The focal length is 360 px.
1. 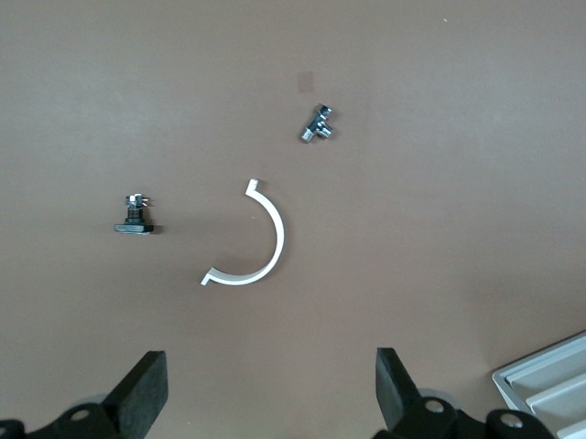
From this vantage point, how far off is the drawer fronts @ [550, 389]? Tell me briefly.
The depth is 53.5 cm.
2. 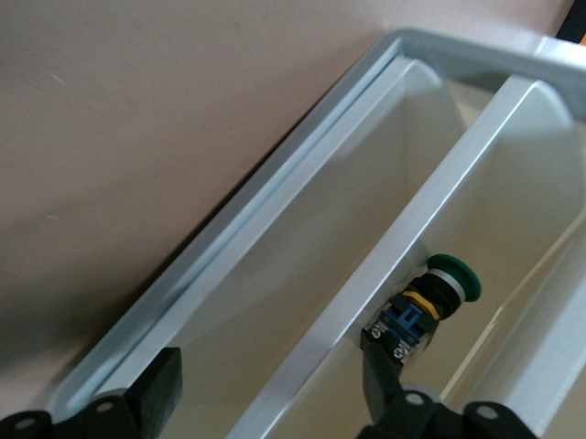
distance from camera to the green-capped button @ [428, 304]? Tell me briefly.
I'd say 22.3 cm.
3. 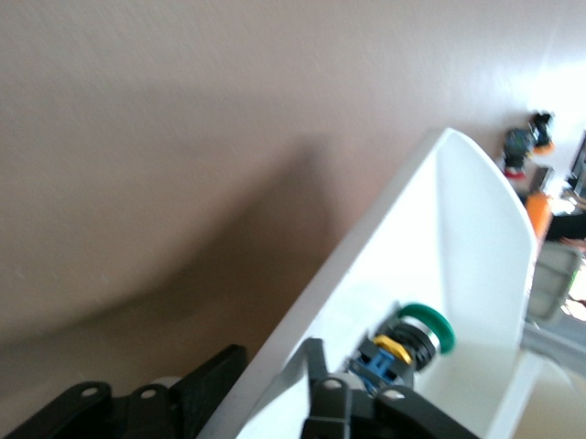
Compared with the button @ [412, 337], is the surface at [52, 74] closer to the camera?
Yes.
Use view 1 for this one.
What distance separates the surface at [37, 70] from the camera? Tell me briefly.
The camera is 56.0 cm from the surface at [37, 70].
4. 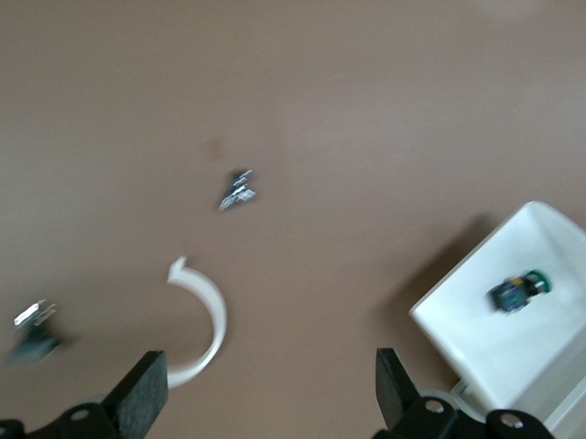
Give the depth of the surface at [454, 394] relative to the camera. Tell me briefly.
I'd estimate 60.4 cm.
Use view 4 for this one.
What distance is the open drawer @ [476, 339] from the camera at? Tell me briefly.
60.6 cm, roughly.
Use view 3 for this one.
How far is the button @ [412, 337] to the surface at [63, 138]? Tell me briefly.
It's about 20.8 cm.
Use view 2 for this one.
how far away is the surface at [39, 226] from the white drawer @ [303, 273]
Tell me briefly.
Straight line: 15.8 cm.
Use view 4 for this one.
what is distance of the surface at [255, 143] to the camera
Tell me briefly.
I'd say 52.5 cm.
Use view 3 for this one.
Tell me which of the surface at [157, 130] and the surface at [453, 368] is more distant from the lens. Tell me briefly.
The surface at [453, 368] is further away.
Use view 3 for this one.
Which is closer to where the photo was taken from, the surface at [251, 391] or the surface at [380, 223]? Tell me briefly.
The surface at [251, 391] is nearer the lens.
